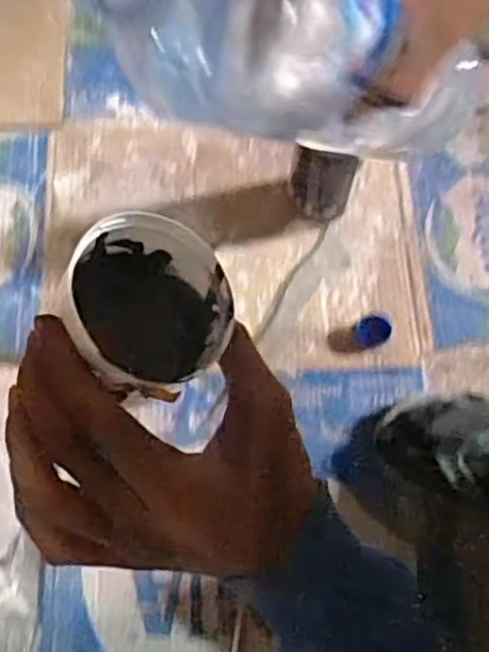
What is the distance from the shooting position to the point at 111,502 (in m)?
0.257

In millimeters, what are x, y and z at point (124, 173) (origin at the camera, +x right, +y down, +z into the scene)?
(-127, -158, 753)

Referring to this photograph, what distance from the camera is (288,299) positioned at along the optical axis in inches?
28.27

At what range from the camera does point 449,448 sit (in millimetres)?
631

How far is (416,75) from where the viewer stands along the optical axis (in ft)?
1.065

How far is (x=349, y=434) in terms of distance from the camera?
2.192 feet

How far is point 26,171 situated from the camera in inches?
29.06

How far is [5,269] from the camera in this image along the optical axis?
71.0 cm

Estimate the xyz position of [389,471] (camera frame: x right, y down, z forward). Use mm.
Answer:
(121, 126, 633)

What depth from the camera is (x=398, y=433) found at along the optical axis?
65.1 centimetres

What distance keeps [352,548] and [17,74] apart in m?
0.620

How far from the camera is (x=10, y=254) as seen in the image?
714 millimetres

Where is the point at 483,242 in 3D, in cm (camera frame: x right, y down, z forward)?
(23.6, -8.2, 75.7)
